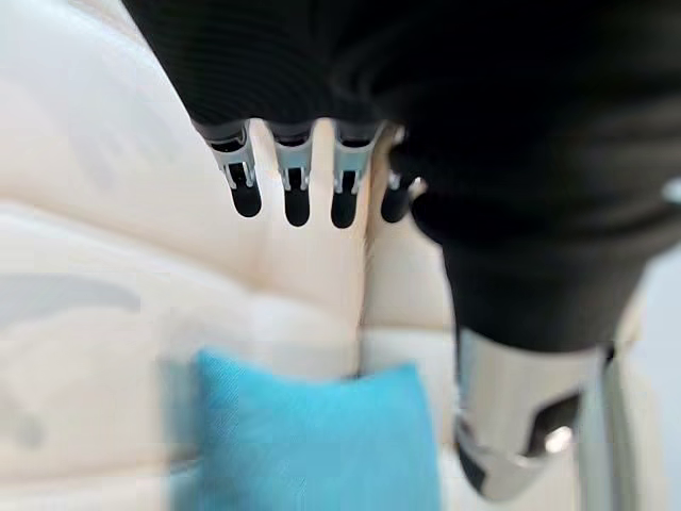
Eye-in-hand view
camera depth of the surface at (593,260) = 5 centimeters
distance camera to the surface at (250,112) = 9 centimeters
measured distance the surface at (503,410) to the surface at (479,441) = 2 centimeters
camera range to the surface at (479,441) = 9 centimeters
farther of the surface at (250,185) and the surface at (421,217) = The surface at (250,185)
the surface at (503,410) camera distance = 8 centimeters
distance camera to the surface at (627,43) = 4 centimeters
